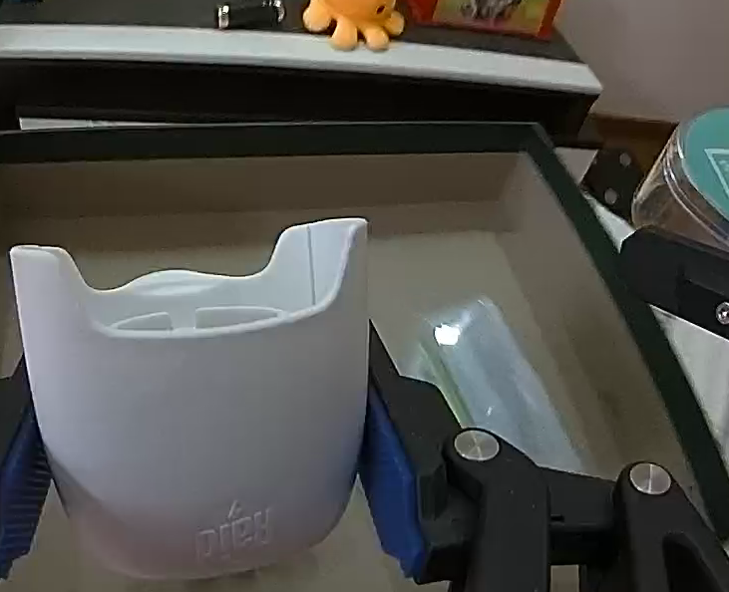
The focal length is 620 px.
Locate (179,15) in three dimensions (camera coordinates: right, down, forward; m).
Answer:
(-0.308, -0.482, 0.941)

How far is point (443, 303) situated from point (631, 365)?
9.7 cm

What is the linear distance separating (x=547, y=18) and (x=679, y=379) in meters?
1.123

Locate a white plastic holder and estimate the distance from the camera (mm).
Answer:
(193, 401), 78 mm

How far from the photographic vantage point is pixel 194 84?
93.9 cm

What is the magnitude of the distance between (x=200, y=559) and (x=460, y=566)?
0.139ft

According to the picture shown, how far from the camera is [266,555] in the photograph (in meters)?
0.098

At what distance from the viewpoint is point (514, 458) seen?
3.30 inches

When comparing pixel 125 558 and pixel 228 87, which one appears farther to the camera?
pixel 228 87

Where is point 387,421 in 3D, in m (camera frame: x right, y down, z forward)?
(0.004, 0.019, 0.092)

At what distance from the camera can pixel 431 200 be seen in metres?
0.323

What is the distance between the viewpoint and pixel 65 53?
0.821 meters

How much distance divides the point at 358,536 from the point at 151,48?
0.872 metres

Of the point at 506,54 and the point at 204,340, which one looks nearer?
the point at 204,340

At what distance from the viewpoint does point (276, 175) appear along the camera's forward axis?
0.281m

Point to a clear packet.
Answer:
(488, 380)

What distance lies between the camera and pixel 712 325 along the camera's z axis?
0.129 metres

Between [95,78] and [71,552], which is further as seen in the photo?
[95,78]

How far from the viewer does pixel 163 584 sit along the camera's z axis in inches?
7.46
